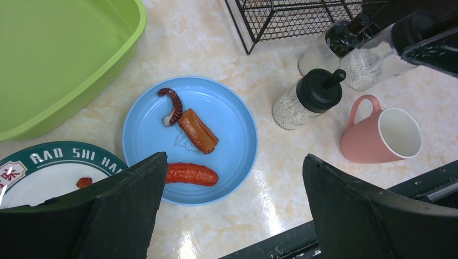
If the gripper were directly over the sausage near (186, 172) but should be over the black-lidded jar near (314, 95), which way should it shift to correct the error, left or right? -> right
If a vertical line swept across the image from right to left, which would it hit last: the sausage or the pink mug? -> the sausage
